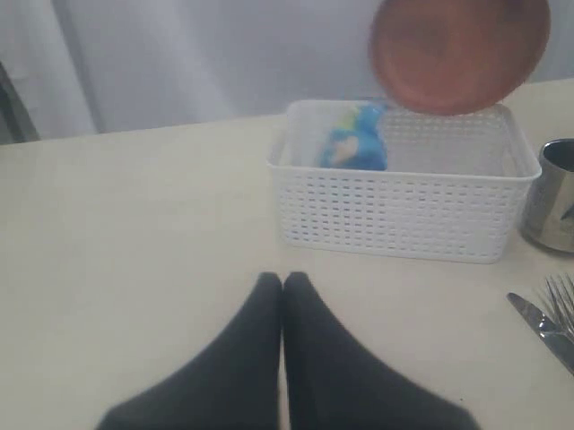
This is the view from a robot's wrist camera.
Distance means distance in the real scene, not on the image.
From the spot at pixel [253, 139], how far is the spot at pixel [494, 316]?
about 15.1 inches

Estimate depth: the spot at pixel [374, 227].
about 14.9 inches

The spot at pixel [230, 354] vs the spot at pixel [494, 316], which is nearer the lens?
the spot at pixel [230, 354]

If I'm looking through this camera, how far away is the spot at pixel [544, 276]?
about 14.3 inches

